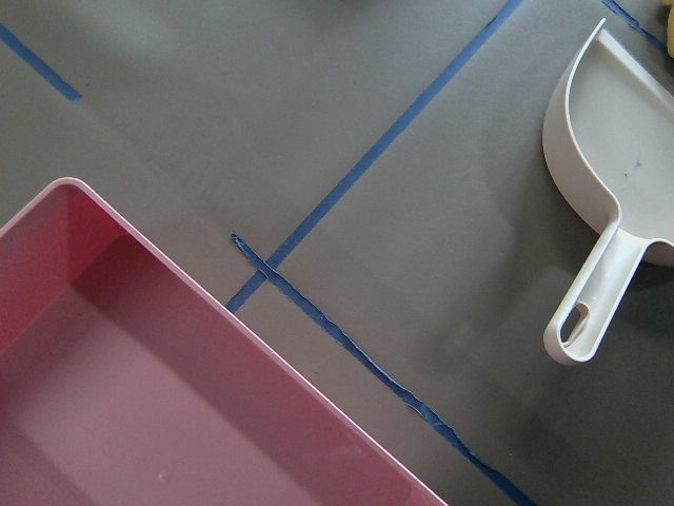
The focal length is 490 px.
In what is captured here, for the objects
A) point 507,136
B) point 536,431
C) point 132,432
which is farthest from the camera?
point 507,136

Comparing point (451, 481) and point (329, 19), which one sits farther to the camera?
point (329, 19)

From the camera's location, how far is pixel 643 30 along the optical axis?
0.46 meters

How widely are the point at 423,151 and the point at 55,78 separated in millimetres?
306

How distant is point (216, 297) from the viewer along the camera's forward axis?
0.38m

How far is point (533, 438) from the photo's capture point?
38.4 cm

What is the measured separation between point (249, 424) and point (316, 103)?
261 mm

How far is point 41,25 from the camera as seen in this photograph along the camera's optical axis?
0.40m

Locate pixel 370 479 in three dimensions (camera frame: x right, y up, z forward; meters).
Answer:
(0.024, -0.166, 0.363)

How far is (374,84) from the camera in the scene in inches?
16.48

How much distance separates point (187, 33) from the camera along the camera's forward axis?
1.344 ft

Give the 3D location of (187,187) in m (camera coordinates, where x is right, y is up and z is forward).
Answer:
(-0.119, 0.055, 0.389)

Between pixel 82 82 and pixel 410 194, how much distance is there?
0.28 m

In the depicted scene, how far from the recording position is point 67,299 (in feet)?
1.19

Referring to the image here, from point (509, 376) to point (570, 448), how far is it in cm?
7.3

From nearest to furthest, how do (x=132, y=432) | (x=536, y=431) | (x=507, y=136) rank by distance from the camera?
(x=132, y=432)
(x=536, y=431)
(x=507, y=136)

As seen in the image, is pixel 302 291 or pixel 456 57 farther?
pixel 456 57

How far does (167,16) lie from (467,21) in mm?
259

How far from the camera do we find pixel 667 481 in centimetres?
38.8

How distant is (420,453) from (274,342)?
0.461ft

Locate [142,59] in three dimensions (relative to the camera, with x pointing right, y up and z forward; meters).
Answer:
(-0.160, 0.161, 0.402)

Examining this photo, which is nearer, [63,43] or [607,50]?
[63,43]

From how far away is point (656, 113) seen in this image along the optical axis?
0.44 metres
